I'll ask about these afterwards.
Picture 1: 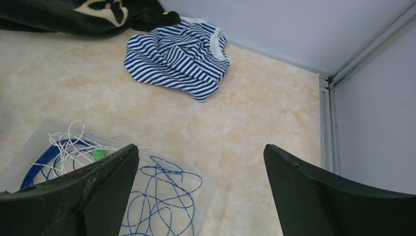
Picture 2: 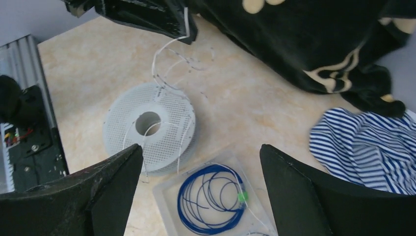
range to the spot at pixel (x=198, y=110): 51.6 centimetres
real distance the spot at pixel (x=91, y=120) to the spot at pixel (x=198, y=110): 27.1 centimetres
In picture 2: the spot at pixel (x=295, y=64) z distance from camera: 43.7 centimetres
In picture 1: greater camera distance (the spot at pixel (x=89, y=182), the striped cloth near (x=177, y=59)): the striped cloth near (x=177, y=59)
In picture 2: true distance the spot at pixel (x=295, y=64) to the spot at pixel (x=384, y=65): 21.3 centimetres
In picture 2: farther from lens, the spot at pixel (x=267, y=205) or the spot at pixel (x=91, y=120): the spot at pixel (x=91, y=120)
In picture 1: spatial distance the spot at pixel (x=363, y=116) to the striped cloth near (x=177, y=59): 44.5 centimetres
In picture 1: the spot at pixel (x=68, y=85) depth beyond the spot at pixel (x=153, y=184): 6.3 centimetres
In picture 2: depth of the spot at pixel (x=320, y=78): 41.8 centimetres
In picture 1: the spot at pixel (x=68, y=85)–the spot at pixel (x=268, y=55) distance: 49.9 centimetres
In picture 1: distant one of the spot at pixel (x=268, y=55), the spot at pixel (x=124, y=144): the spot at pixel (x=268, y=55)
